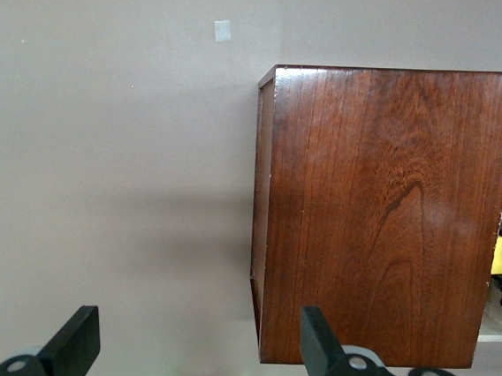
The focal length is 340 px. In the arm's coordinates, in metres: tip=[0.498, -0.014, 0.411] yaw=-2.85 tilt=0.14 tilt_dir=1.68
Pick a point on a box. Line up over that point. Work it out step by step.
Box: pixel (377, 207)
Going straight down, the gripper lands at: (222, 165)
Error right in the picture: about 0.173 m
Error up in the picture: about -0.013 m
Picture right, in the arm's axes = (cos(yaw), sin(yaw)) = (cos(-2.85), sin(-2.85)) = (-0.958, -0.287)
Picture up, in the arm's axes = (-sin(yaw), cos(yaw)) = (0.287, -0.958)
Move = error right * picture right + error up * picture up = 0.173 * (-0.958, -0.287) + (-0.013) * (0.287, -0.958) = (-0.169, -0.037) m
New position = tip + move = (0.498, -0.014) + (-0.169, -0.037) = (0.329, -0.051) m
Length of the move = sqrt((-0.169)^2 + (-0.037)^2) = 0.173 m
Lined up to begin with (within 0.02 m)? 0.173 >= 0.02, so no
